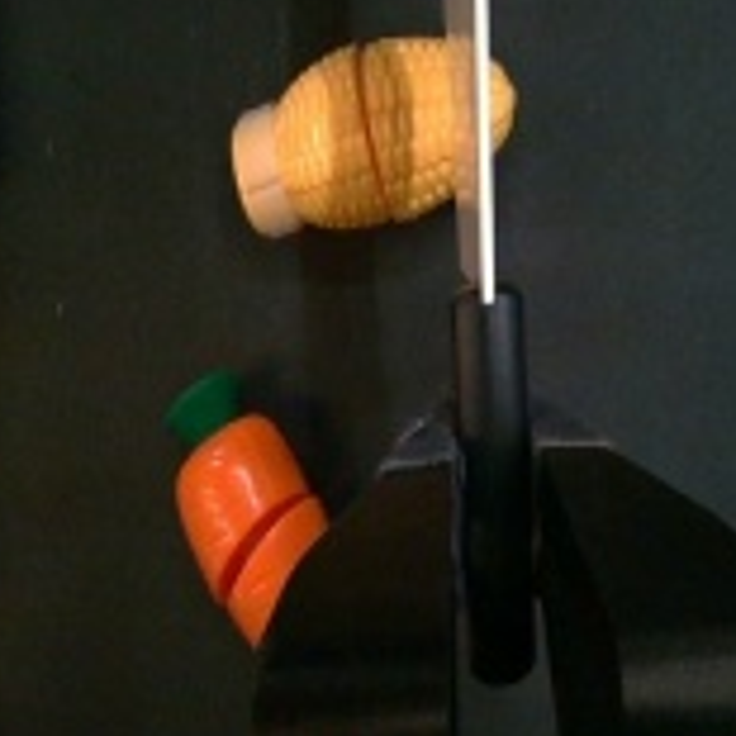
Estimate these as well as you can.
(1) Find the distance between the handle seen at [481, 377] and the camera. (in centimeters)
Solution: Roughly 11.0 cm from the viewpoint.
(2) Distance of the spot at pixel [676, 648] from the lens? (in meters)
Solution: Somewhere near 0.070 m.
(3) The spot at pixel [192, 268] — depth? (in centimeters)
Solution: I'd say 23.4 cm.
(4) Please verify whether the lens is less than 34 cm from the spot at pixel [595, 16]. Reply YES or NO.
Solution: YES
